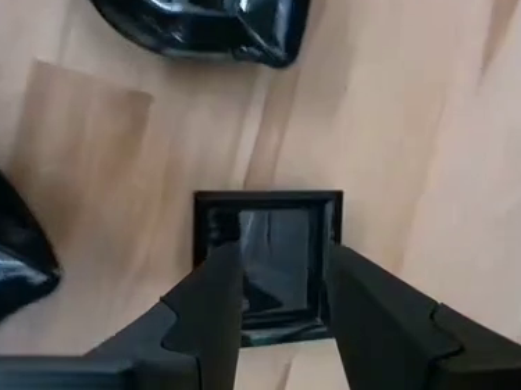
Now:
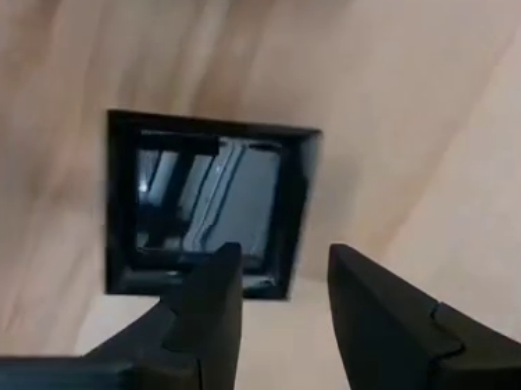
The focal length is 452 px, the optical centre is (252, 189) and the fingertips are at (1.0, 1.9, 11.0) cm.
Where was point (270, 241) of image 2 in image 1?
[312, 290]
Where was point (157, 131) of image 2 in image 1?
[224, 203]
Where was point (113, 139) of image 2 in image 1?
[196, 213]
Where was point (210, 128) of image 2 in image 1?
[261, 197]
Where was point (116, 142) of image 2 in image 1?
[193, 216]
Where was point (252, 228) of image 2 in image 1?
[299, 280]
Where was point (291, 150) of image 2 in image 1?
[320, 207]
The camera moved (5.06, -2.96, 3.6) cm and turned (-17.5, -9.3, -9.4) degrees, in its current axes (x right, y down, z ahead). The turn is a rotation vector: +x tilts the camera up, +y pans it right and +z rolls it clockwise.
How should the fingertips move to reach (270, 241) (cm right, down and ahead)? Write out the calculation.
Same point in image 1: (312, 290)
Lens distortion: small
Corrected for the turn = (312, 290) rotated by (17.5, 9.3, 9.4) degrees = (380, 166)
Disparity in x = 380 - 270 = 110 px
Pixels from centre = 380 - 252 = 128 px
Depth = (focal length * move right - pixels from centre * move ahead) / disparity = (452 * 5.06 - 128 * 3.6) / 110 = (2287.12 - 460.8) / 110 = 1826.32 / 110 = 16.6 cm
Right of the camera = (x - centre x) * depth / focal length = (270 - 252) * 16.6 / 452 = 0.7 cm
Down from the camera = (y - centre y) * depth / focal length = (241 - 189) * 16.6 / 452 = 1.9 cm
Offset = (right, down, depth) - fingertips = (0.7, 1.9, 16.6) - (1.0, 1.9, 11.0) = (-0.3, 0.0, 5.6) cm
Would closing now pinch that exact spot? no
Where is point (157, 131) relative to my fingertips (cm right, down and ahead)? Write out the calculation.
Same point in image 1: (224, 203)
Lens distortion: small
Corrected for the turn = (224, 203) rotated by (17.5, 9.3, 9.4) degrees = (308, 63)
Disparity in x = 308 - 157 = 151 px
Pixels from centre = 308 - 252 = 56 px
Depth = (focal length * move right - pixels from centre * move ahead) / disparity = (452 * 5.06 - 56 * 3.6) / 151 = (2287.12 - 201.6) / 151 = 2085.52 / 151 = 13.8 cm
Right of the camera = (x - centre x) * depth / focal length = (157 - 252) * 13.8 / 452 = -2.9 cm
Down from the camera = (y - centre y) * depth / focal length = (131 - 189) * 13.8 / 452 = -1.8 cm
Offset = (right, down, depth) - fingertips = (-2.9, -1.8, 13.8) - (1.0, 1.9, 11.0) = (-3.9, -3.7, 2.8) cm
Would closing now pinch that exact spot? no
